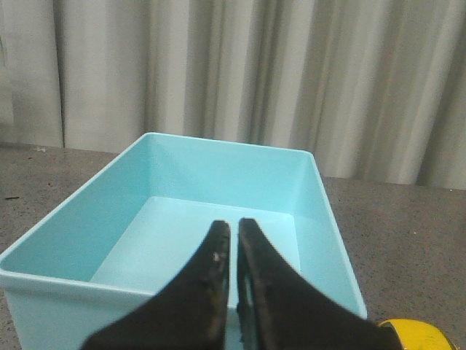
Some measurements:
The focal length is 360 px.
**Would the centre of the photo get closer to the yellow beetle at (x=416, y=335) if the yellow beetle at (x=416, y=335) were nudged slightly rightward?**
no

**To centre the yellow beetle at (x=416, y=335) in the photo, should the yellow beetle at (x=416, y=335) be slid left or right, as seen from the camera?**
left

